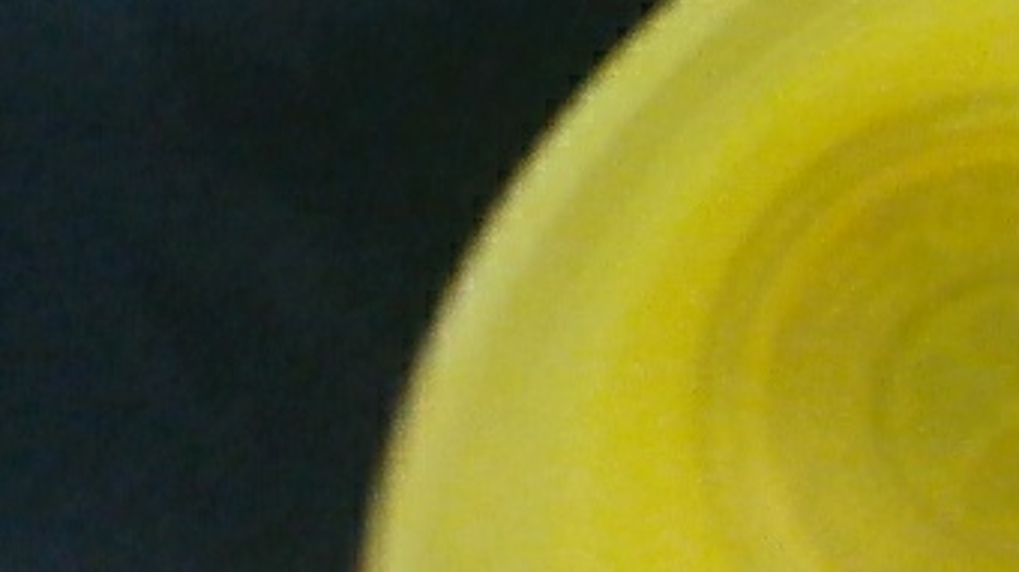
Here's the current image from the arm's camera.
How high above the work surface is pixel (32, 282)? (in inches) 0.0
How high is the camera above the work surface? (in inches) 6.1
